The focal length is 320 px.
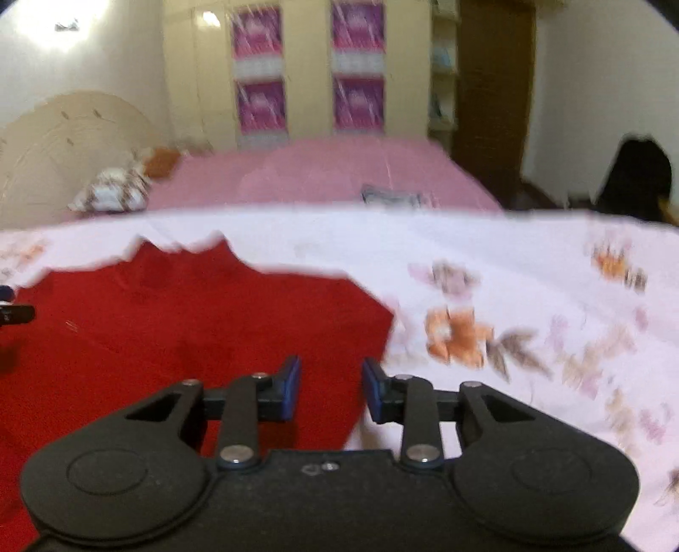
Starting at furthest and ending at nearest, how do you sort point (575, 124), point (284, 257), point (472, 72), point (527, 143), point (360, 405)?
point (527, 143) > point (472, 72) > point (575, 124) > point (284, 257) > point (360, 405)

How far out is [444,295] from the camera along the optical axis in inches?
9.54

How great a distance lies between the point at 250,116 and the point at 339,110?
0.700 meters

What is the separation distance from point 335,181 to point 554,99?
260.9 centimetres

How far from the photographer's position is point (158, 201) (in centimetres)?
125.9

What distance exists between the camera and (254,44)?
69.86 inches

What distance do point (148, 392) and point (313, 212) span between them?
0.888ft

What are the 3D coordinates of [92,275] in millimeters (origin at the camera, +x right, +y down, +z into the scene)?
(-260, -17, 270)

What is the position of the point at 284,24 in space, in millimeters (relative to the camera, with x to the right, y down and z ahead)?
(-354, -1934, 1677)

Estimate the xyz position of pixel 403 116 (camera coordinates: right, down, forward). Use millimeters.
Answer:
(538, -1345, 2145)

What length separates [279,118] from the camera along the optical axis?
7.127 feet

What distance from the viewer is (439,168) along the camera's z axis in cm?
125.5

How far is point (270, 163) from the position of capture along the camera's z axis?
4.432 feet

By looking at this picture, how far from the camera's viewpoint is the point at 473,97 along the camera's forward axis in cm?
232.3

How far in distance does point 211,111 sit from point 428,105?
5.607ft

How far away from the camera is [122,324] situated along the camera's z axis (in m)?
0.209

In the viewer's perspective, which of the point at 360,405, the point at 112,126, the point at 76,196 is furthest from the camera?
the point at 112,126

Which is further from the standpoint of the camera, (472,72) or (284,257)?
(472,72)

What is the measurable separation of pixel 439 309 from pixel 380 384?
0.144 meters

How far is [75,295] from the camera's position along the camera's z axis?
24.3cm

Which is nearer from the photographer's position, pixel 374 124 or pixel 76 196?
pixel 76 196

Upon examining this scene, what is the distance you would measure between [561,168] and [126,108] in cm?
346.2

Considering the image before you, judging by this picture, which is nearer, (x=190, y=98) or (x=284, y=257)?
(x=284, y=257)
